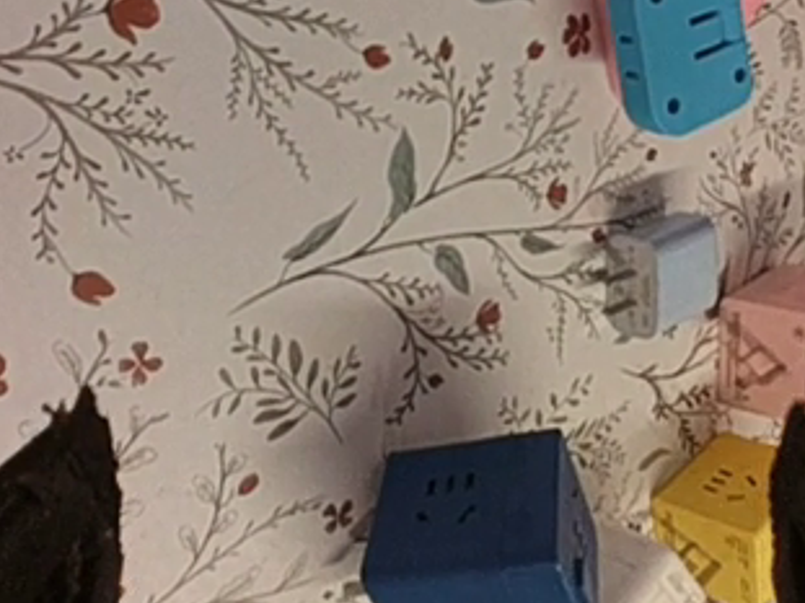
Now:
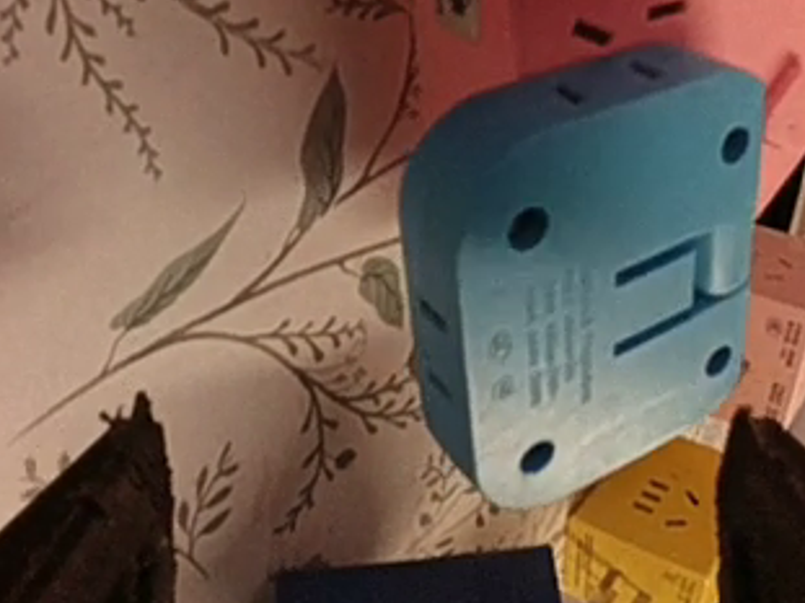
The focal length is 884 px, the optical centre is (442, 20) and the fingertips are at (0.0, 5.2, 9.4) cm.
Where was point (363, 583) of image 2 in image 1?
[439, 453]
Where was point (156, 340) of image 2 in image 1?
[309, 270]
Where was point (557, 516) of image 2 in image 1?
[640, 493]
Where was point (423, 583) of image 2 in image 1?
[475, 451]
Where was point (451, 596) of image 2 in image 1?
[491, 456]
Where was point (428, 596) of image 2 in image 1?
[477, 457]
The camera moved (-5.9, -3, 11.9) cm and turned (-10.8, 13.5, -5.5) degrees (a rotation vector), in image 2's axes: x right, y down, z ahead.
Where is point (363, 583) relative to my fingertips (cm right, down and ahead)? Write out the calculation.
In image 1: (439, 453)
Lens distortion: too large to triangulate
Depth ≈ 15.7 cm
Right of the camera ≈ -1.6 cm
Down from the camera ≈ 11.7 cm
From the fingertips = (right, down, depth) - fingertips = (-1.6, 11.7, 15.7) - (0.0, 5.2, 9.4) = (-1.6, 6.5, 6.3) cm
Would the fingertips close on that exact spot? no
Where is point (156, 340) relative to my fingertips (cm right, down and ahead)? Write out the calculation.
In image 1: (309, 270)
Lens distortion: large, but it has little effect on this depth
With the camera's turn undone = (309, 270) rotated by (10.8, -13.5, 5.5) degrees = (76, 83)
Shift in y = 83 - 340 = -257 px
Pixels from centre = 83 - 20 = 63 px
Depth = (focal length × move down - pixels from centre × move ahead) / shift = (884 × (-3) - 63 × 11.9) / (-257) = (-2652 - 749.7) / (-257) = -3401.7 / (-257) = 13.2 cm
Right of the camera ≈ -4.6 cm
Down from the camera ≈ 5.2 cm
From the fingertips = (right, down, depth) - fingertips = (-4.6, 5.2, 13.2) - (0.0, 5.2, 9.4) = (-4.6, 0.0, 3.8) cm
Would the fingertips close on that exact spot? no
